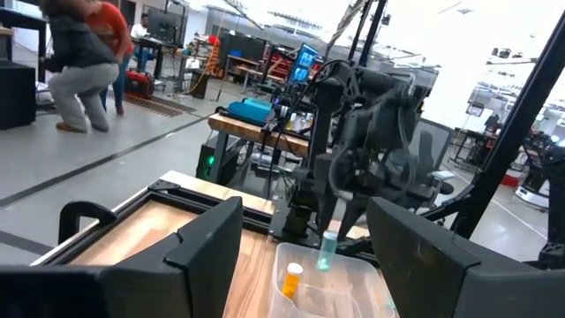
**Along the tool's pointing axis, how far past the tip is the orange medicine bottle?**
about 315 millimeters

